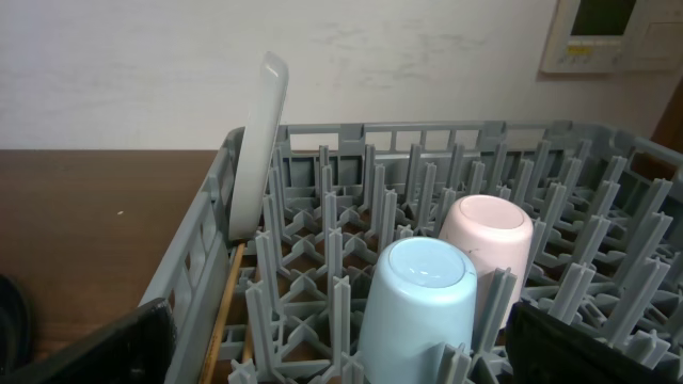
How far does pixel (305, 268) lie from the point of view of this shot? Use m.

0.346 metres

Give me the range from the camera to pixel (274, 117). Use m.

0.267 metres

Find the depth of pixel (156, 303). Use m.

0.087 metres

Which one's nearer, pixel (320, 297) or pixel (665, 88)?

Pixel (320, 297)

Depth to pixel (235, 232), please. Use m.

0.293 metres

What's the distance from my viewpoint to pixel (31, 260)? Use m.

0.368 metres

